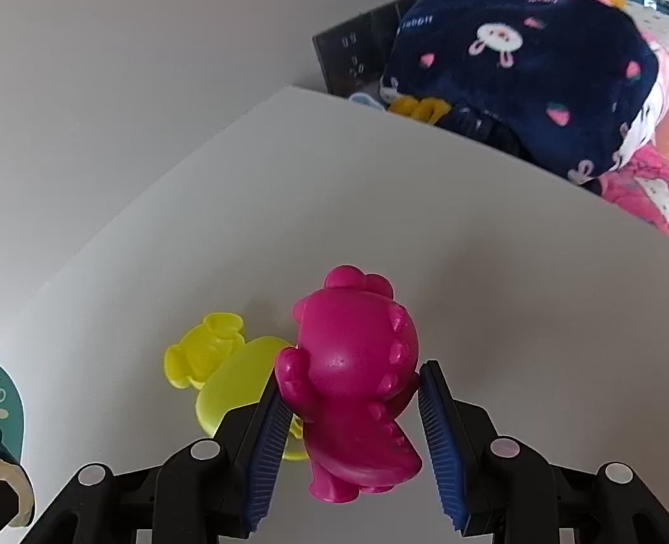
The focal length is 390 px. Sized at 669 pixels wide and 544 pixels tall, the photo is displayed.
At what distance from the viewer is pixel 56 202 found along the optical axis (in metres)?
0.272

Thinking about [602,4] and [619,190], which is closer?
[602,4]

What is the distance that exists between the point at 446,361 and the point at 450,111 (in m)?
0.283

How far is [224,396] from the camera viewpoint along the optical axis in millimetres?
151

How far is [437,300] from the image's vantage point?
18.7 centimetres

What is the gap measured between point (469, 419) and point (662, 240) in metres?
0.183

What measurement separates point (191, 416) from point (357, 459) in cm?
12.8

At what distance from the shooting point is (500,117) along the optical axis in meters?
0.320

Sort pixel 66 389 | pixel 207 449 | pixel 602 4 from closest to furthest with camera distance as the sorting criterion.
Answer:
pixel 207 449 → pixel 66 389 → pixel 602 4

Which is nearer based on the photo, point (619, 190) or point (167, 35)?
point (167, 35)

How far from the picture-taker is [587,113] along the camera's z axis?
0.271 metres

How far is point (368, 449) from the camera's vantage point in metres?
0.088

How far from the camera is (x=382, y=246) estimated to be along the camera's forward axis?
0.216 metres

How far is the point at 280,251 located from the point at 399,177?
90mm

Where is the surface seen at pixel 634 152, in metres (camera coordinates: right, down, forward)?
(0.439, -0.179, 0.430)

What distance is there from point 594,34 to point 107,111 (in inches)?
16.97

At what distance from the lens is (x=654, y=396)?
125mm

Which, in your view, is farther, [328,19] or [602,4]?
[328,19]

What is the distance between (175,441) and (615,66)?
0.433 meters

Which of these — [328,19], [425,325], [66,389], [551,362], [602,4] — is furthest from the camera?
[328,19]

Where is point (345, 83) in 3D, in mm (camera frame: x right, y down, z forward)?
(11, -216, 412)

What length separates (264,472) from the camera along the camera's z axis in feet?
0.261

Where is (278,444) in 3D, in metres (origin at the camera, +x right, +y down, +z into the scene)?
(-0.015, 0.044, 0.094)
